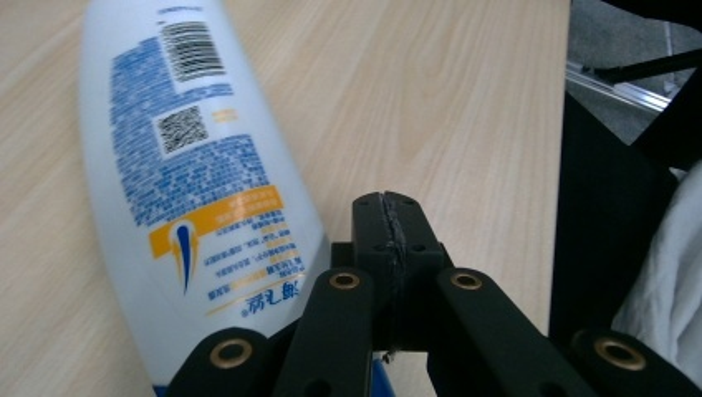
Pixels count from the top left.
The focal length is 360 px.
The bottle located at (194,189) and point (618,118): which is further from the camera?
Point (618,118).

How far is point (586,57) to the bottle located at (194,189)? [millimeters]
1588 mm.

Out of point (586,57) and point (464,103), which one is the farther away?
Point (586,57).

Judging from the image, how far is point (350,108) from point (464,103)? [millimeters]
58 mm.

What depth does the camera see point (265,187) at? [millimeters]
112 mm.

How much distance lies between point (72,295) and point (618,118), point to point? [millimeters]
1497 mm.

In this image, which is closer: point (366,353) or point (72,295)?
Point (366,353).

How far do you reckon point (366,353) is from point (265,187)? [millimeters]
70 mm.

